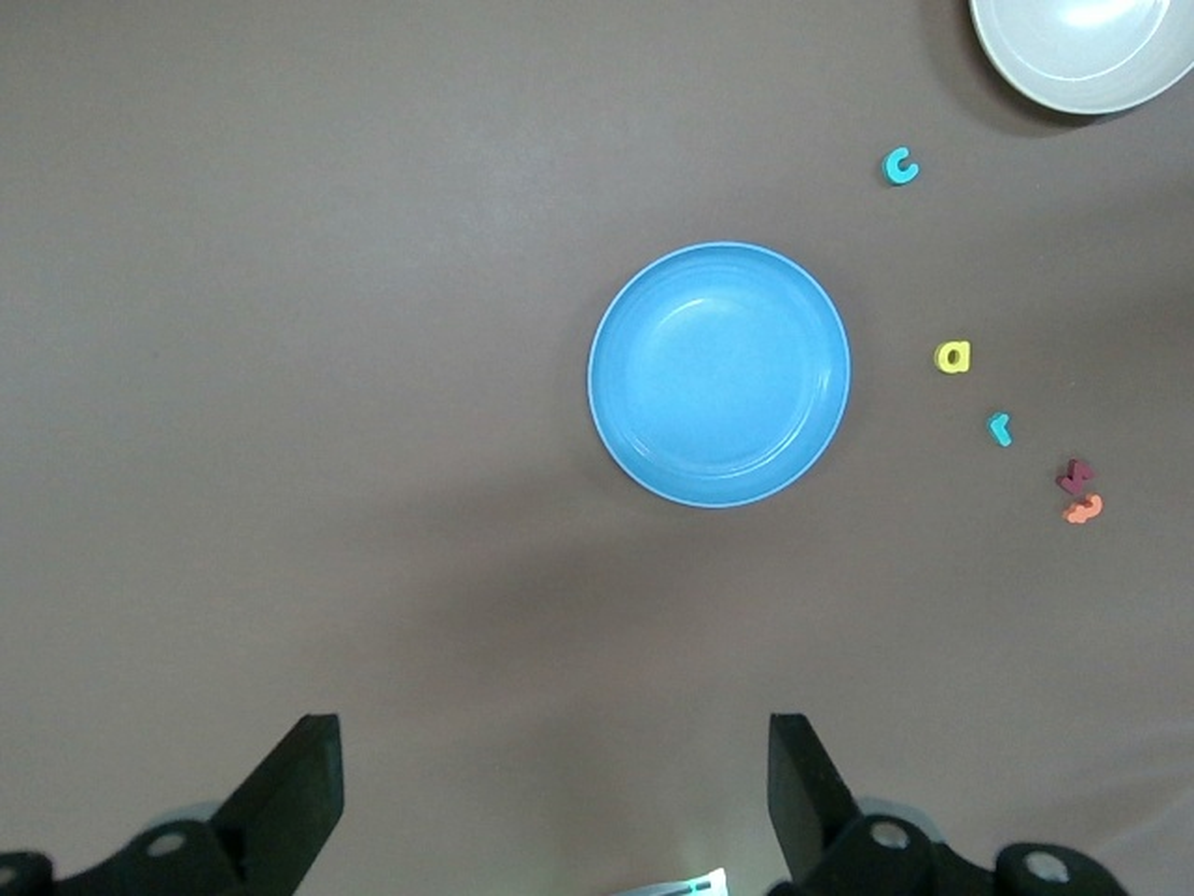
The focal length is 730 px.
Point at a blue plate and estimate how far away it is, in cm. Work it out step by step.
Pixel: (719, 363)
Opposite edges: (719, 243), (719, 506)
Size in the image = 506 - 243 = 263 px
Real size ≈ 19.7 cm
Distance from the camera = focal length × real size / size in the image = 730 × 19.7 / 263 = 54.7 cm
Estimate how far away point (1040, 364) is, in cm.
57.7
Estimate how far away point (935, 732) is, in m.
0.637
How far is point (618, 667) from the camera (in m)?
0.601
